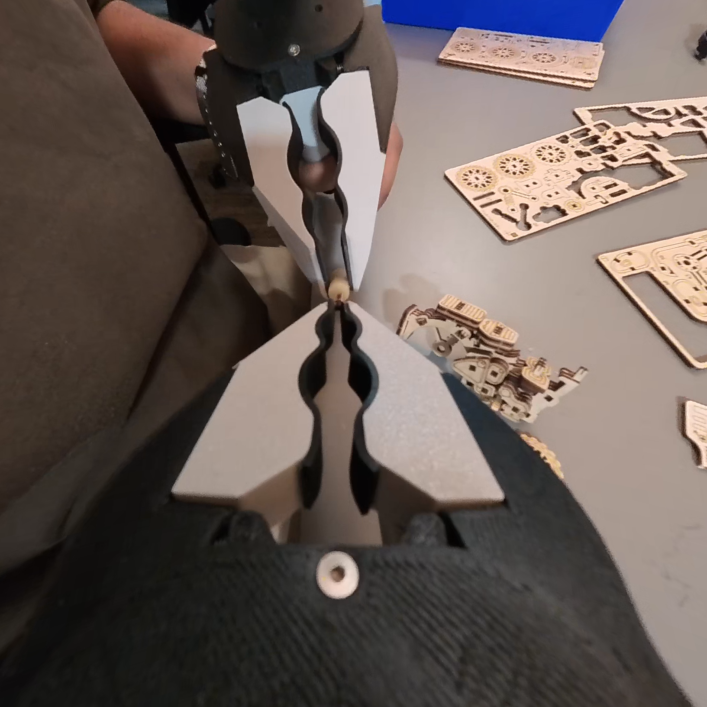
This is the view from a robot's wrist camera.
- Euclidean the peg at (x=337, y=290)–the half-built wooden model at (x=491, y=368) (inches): 3.4
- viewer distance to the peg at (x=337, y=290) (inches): 6.3
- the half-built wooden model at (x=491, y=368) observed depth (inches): 7.0
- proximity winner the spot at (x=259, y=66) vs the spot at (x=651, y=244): spot at (x=259, y=66)
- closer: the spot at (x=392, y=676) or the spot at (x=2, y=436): spot at (x=392, y=676)
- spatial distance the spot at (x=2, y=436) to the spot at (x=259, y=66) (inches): 7.1
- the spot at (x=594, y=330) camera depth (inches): 8.7
